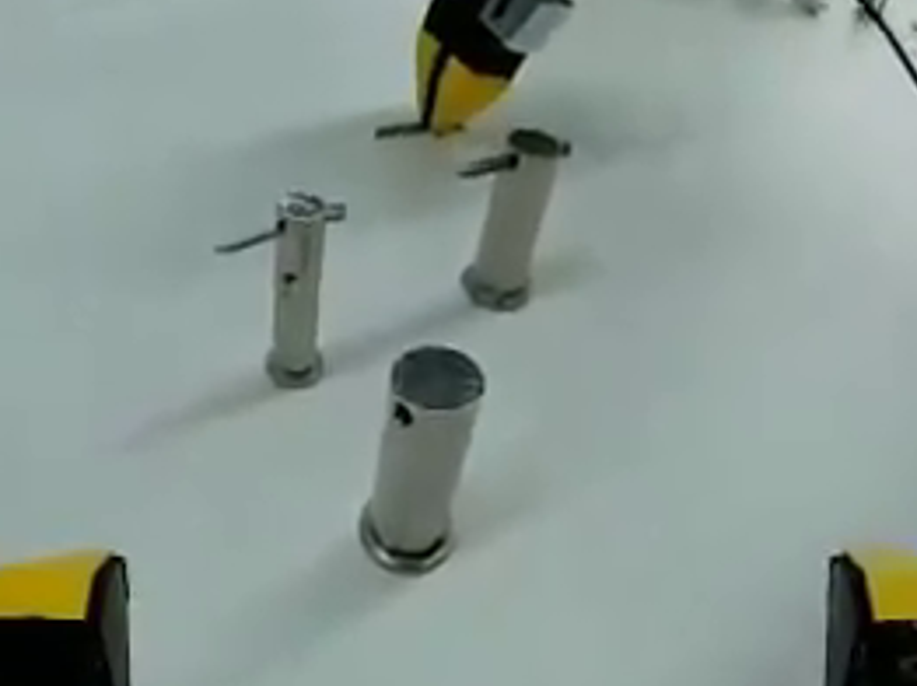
the bare pin width: 2 cm
